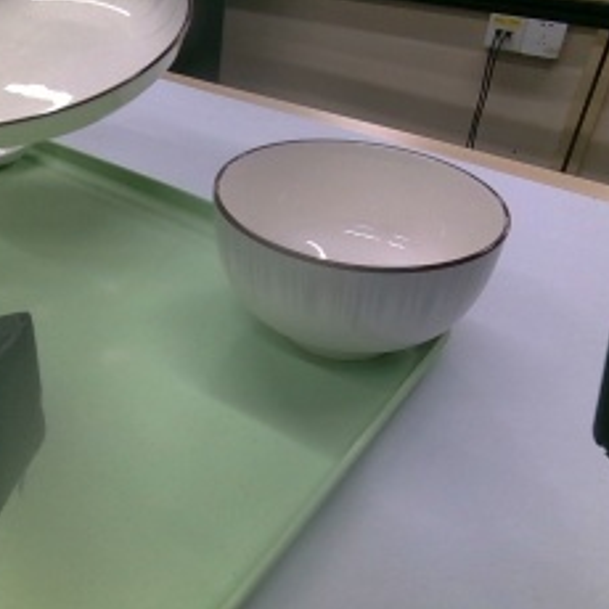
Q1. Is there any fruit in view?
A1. No, there is no fruit in view.

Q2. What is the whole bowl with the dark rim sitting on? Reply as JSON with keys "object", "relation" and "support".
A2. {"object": "bowl", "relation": "on", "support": "green tray"}

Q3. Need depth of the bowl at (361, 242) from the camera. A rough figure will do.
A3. roughly 283 millimetres

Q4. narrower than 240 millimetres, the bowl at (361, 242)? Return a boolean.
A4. true

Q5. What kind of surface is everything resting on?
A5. Everything is resting on a pale, flat tabletop.

